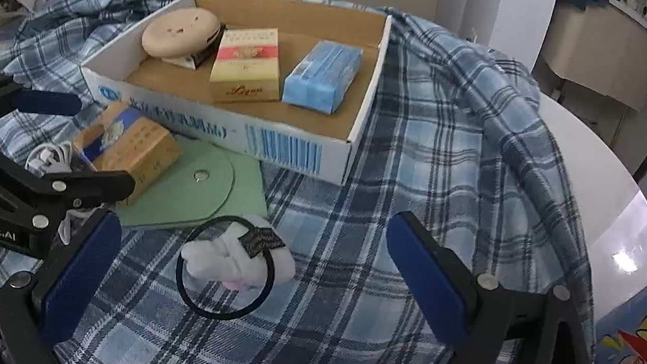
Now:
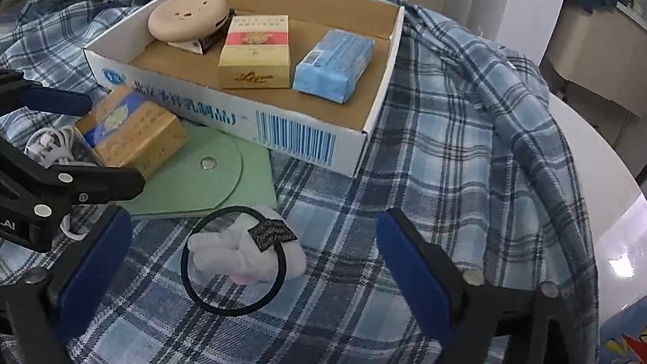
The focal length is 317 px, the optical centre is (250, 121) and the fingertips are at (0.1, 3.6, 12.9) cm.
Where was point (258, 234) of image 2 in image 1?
[248, 241]
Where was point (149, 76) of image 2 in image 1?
[143, 93]
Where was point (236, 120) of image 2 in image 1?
[226, 134]
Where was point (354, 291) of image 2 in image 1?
[343, 294]
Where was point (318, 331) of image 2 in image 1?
[308, 334]
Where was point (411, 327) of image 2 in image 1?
[400, 328]
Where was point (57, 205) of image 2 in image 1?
[53, 213]
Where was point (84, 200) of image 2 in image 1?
[77, 205]
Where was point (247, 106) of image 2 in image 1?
[237, 120]
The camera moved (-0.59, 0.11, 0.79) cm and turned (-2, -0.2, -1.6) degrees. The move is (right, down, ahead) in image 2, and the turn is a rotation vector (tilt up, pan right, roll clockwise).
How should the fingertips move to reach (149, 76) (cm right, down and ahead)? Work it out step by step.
In image 1: (143, 93)
Lens distortion: small
Corrected for the turn = (143, 93) rotated by (2, 0.2, 1.6) degrees = (145, 79)
Shift in x = 145 - 149 = -4 px, too small to triangulate
Estimated depth ≈ 22.0 cm
Right of the camera ≈ -7.3 cm
Down from the camera ≈ -3.2 cm
From the fingertips = (right, down, depth) - fingertips = (-7.3, -3.2, 22.0) - (0.1, 3.6, 12.9) = (-7.4, -6.8, 9.1) cm
Between the fingers? no
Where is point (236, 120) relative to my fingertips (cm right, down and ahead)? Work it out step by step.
In image 1: (226, 134)
Lens distortion: small
Corrected for the turn = (226, 134) rotated by (2, 0.2, 1.6) degrees = (227, 122)
Shift in x = 227 - 236 = -9 px, too small to triangulate
Estimated depth ≈ 20.3 cm
Right of the camera = (x - centre x) × depth / focal length = (236 - 250) × 20.3 / 317 = -0.9 cm
Down from the camera = (y - centre y) × depth / focal length = (120 - 121) × 20.3 / 317 = -0.1 cm
From the fingertips = (right, down, depth) - fingertips = (-0.9, -0.1, 20.3) - (0.1, 3.6, 12.9) = (-1.0, -3.7, 7.4) cm
Between the fingers? no
